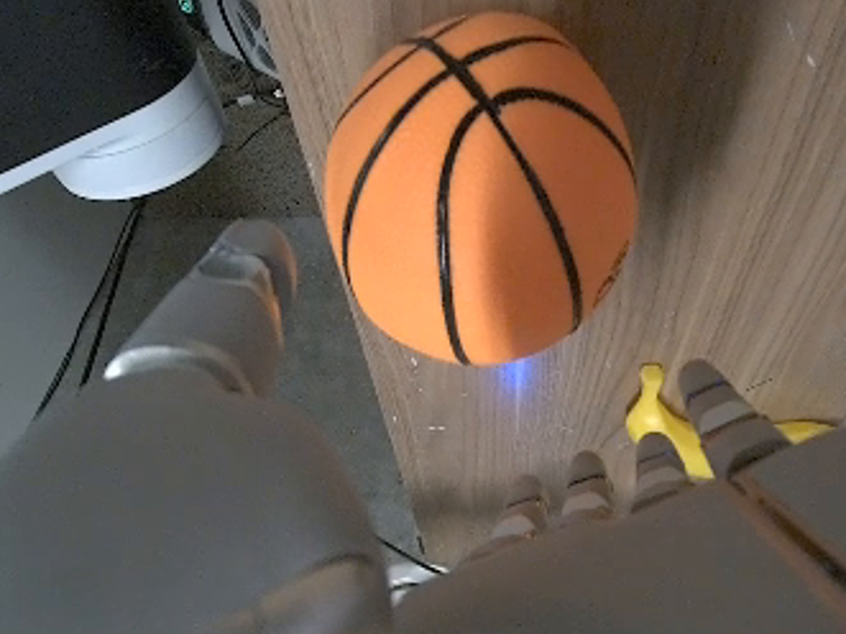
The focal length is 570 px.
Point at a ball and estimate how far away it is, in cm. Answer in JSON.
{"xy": [481, 182], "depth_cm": 16.9}
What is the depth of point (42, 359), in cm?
118.8
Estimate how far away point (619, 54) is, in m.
0.233
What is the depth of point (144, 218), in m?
1.496
